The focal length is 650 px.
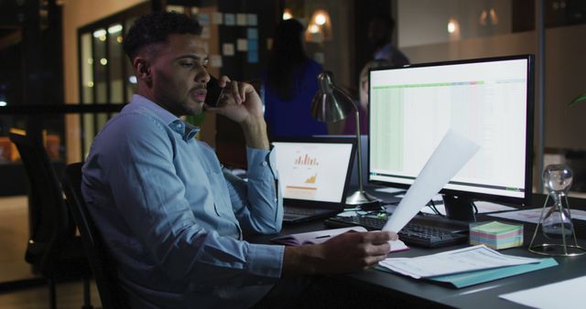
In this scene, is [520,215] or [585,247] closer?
[585,247]

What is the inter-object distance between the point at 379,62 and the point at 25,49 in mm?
2220

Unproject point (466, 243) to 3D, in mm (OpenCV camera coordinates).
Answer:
(409, 210, 1543)

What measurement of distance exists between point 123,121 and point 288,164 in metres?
0.85

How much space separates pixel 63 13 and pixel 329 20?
215 cm

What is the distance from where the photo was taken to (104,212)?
1.44m

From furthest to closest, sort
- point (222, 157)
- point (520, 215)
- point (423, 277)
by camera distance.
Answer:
point (222, 157), point (520, 215), point (423, 277)

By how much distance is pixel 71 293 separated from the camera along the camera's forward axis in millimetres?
3867

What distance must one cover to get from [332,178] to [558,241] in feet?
2.54

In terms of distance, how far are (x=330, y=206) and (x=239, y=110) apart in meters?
0.43

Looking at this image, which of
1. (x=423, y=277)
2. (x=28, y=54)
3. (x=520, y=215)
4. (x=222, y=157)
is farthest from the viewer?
(x=28, y=54)

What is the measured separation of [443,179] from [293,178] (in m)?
0.89

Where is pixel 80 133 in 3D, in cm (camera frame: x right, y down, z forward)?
(-140, -14, 429)

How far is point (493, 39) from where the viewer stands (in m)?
4.62

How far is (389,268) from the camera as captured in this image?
1309mm

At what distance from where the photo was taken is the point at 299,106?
3.62 metres

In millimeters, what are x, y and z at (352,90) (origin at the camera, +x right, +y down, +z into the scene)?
(486, -531, 5391)

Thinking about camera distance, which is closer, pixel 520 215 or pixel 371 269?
pixel 371 269

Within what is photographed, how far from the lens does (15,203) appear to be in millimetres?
4125

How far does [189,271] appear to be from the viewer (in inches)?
52.1

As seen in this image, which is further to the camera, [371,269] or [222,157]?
[222,157]

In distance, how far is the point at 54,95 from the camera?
4.17 metres

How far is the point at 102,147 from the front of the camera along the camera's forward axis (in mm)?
1411
